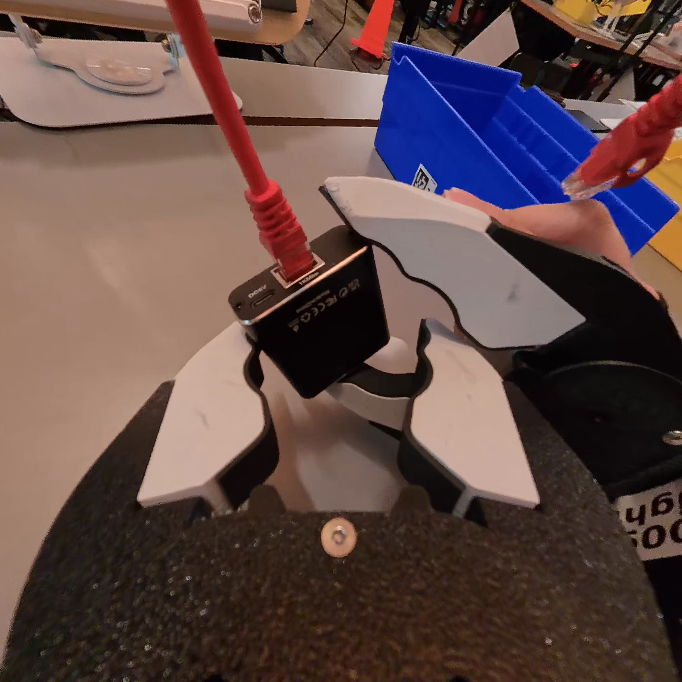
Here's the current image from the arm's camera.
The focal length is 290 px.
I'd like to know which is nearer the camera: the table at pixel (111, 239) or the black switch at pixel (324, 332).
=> the black switch
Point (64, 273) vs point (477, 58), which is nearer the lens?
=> point (64, 273)
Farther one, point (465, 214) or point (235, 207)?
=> point (235, 207)
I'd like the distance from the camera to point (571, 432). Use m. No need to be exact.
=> 0.10 m
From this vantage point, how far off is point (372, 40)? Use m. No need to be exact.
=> 2.56 m
